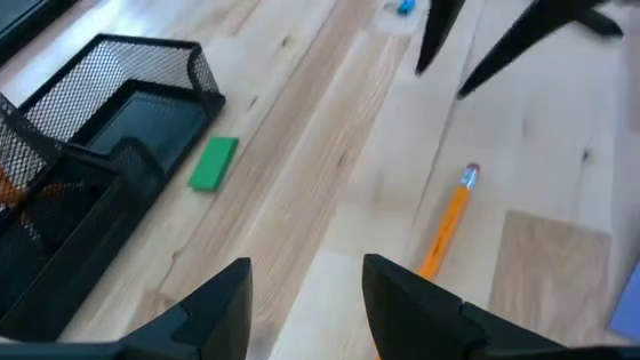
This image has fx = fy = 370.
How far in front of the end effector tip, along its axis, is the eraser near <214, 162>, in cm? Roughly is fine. 15
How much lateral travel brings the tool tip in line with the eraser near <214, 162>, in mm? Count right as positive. -53
